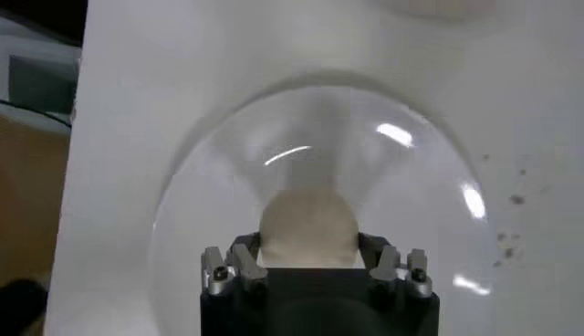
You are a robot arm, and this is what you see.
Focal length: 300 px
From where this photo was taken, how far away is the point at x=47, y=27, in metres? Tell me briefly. From where the picture was taken, the point at x=47, y=27 is about 0.661 m away.
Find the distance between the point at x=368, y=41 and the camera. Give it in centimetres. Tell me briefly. The point at x=368, y=41 is at a depth of 29.7 cm.
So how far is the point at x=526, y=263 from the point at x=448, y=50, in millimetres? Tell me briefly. Going straight from the point at x=526, y=263 to the point at x=448, y=50 covers 238 mm.
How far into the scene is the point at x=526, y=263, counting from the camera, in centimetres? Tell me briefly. From the viewpoint of this photo, the point at x=526, y=263 is 31.7 cm away.
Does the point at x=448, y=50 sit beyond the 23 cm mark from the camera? yep
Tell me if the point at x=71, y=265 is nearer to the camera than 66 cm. yep
